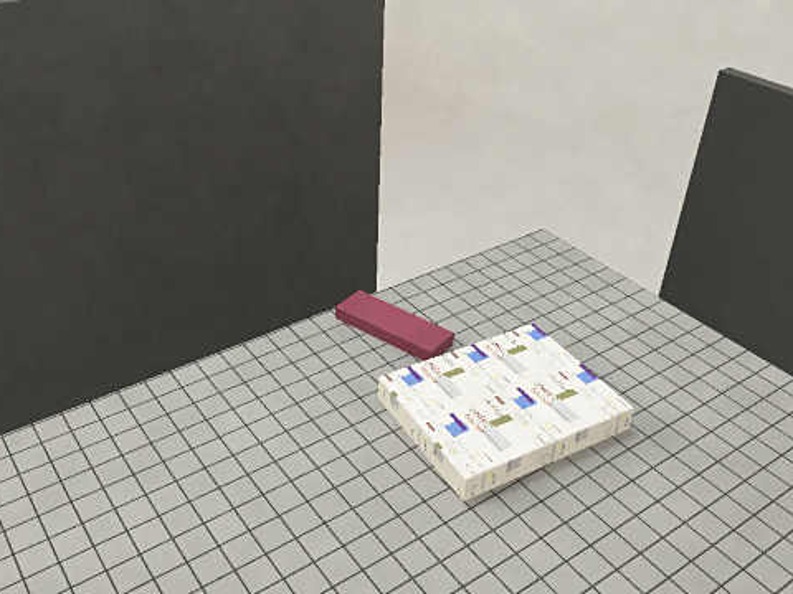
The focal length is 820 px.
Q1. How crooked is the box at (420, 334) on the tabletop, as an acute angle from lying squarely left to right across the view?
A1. 36°

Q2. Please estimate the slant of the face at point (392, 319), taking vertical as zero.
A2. 90°

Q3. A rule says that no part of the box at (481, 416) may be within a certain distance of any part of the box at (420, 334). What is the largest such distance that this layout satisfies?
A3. 1.6 cm

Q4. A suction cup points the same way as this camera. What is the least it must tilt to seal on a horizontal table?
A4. 55°

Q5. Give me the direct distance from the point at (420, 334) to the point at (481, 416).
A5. 11.9 cm

